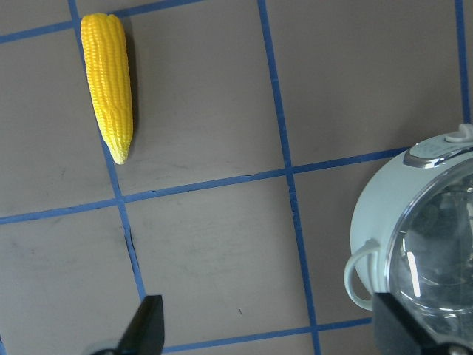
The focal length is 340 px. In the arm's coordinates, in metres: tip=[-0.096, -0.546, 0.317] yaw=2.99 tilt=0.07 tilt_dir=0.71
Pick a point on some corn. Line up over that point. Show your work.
Corn: at (102, 33)
Spot straight below the gripper: (257, 184)
Error right in the image ≈ -0.184 m
Error up in the image ≈ 0.189 m
Image right, in the arm's axes = (cos(yaw), sin(yaw)) = (cos(2.99), sin(2.99)) = (-0.989, 0.151)
Image up, in the arm's axes = (-sin(yaw), cos(yaw)) = (-0.151, -0.989)
Move = error right × image right + error up × image up = -0.184 × (-0.989, 0.151) + 0.189 × (-0.151, -0.989) = (0.153, -0.215) m
Target = tip + move = (-0.096, -0.546) + (0.153, -0.215) = (0.057, -0.761) m
Length of the move = √(0.153² + (-0.215)²) = 0.264 m
Lined up before the move (within 0.02 m)? 0.264 ≥ 0.02, so no
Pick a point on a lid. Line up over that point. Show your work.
Lid: at (431, 258)
Spot straight below the gripper: (257, 184)
Error right in the image ≈ 0.220 m
Error up in the image ≈ -0.088 m
Image right, in the arm's axes = (cos(yaw), sin(yaw)) = (cos(2.99), sin(2.99)) = (-0.989, 0.151)
Image up, in the arm's axes = (-sin(yaw), cos(yaw)) = (-0.151, -0.989)
Move = error right × image right + error up × image up = 0.220 × (-0.989, 0.151) + (-0.088) × (-0.151, -0.989) = (-0.204, 0.120) m
Target = tip + move = (-0.096, -0.546) + (-0.204, 0.120) = (-0.300, -0.426) m
Length of the move = √((-0.204)² + 0.120²) = 0.237 m
Lined up before the move (within 0.02 m)? 0.237 ≥ 0.02, so no
